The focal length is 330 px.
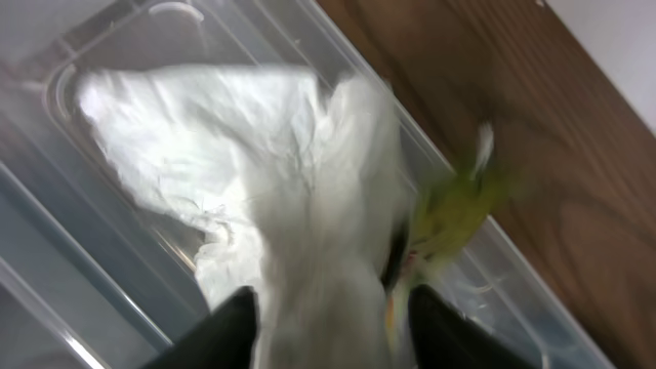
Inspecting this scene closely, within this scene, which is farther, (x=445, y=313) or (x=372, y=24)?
(x=372, y=24)

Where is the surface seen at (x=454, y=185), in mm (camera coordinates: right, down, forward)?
(91, 0, 245)

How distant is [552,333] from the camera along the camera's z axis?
24.9 centimetres

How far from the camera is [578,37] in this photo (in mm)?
261

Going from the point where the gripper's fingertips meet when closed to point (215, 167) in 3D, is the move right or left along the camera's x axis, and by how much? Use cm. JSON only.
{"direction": "left", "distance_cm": 7.0}

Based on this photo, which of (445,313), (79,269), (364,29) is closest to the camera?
(445,313)

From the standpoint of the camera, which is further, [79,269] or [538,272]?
[538,272]

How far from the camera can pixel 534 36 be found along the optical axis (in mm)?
260

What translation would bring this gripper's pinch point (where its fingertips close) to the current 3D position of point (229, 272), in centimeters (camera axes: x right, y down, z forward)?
(-5.9, 1.8, 10.2)

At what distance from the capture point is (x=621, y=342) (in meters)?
0.260

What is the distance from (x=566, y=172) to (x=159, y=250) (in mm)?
301

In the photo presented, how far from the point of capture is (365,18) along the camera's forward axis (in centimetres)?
24.1

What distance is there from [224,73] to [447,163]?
16.8 cm

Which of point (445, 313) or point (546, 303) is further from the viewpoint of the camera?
point (546, 303)

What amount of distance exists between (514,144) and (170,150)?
244mm

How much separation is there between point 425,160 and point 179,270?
18.2cm

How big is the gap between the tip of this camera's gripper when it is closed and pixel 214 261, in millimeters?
125

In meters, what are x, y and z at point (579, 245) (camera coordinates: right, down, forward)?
(0.195, 0.047, 0.258)

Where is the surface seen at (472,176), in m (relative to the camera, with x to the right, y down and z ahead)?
(0.106, -0.006, 0.248)

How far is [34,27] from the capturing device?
0.662 ft

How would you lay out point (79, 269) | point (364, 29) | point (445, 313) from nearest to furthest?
point (445, 313) < point (79, 269) < point (364, 29)

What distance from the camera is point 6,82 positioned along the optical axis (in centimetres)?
19.7

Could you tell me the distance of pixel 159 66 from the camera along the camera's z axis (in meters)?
0.211

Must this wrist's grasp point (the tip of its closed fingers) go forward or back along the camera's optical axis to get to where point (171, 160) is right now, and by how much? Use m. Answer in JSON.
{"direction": "forward", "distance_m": 0.107}

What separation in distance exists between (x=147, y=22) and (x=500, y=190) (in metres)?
0.271

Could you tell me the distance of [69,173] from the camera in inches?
7.90

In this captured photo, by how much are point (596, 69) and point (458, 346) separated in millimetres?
307
